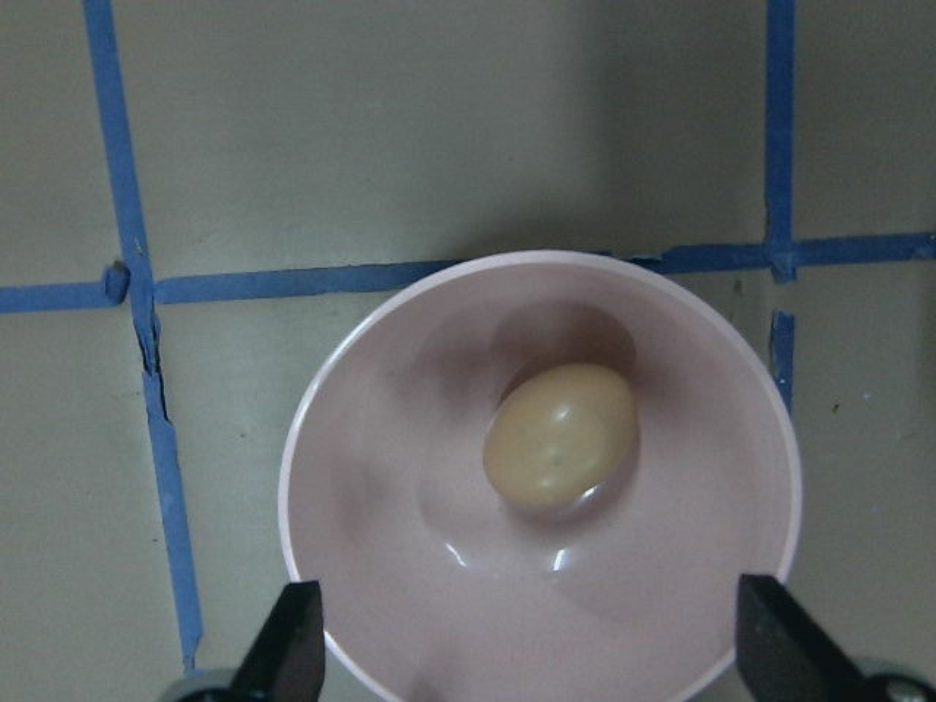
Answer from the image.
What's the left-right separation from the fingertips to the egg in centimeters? Right 1.6 cm.
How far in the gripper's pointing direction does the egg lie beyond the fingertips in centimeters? 6.0 cm.
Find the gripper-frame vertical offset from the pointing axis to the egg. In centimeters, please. Up 2.5 cm.
